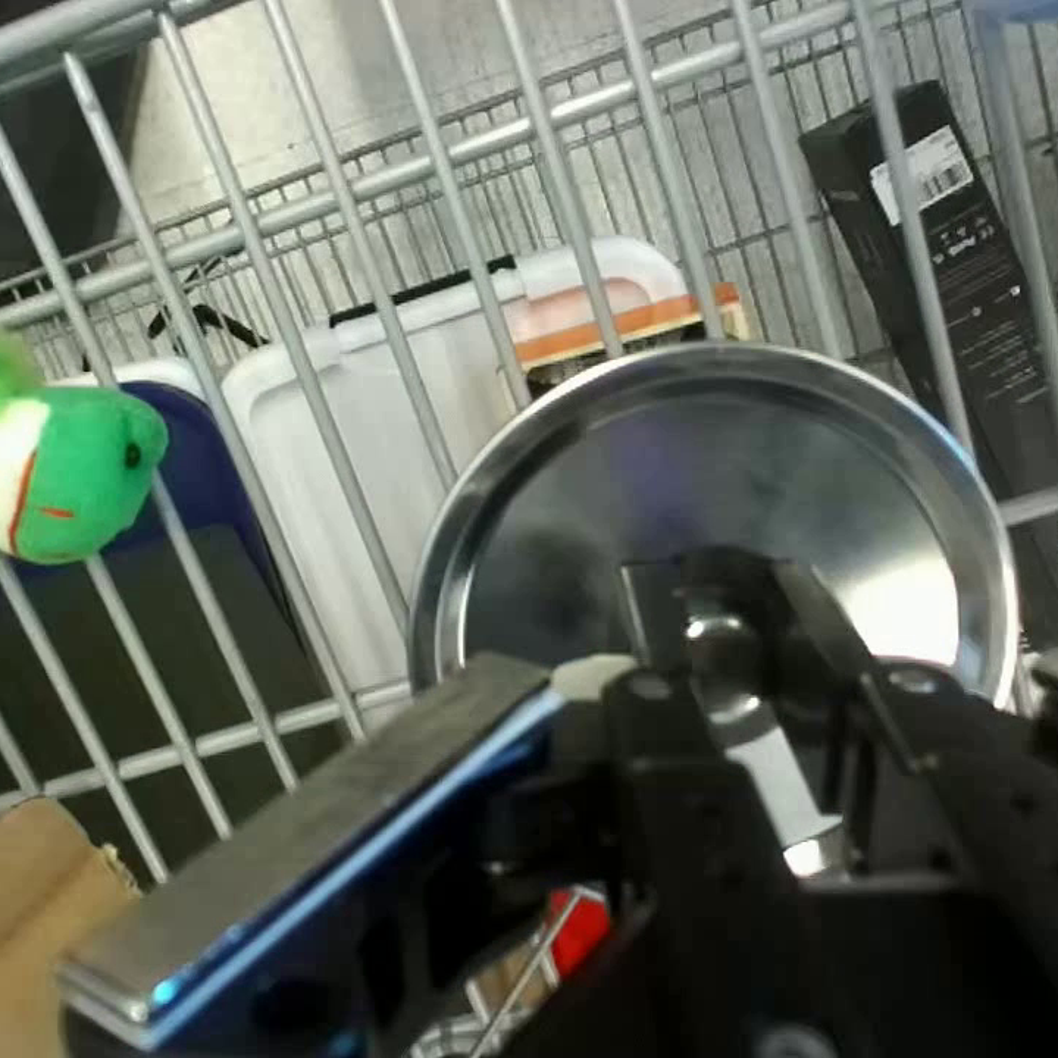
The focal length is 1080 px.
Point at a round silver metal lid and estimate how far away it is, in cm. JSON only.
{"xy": [719, 443], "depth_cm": 18.8}
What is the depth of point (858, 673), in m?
0.135
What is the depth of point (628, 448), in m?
0.188
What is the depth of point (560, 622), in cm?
19.8
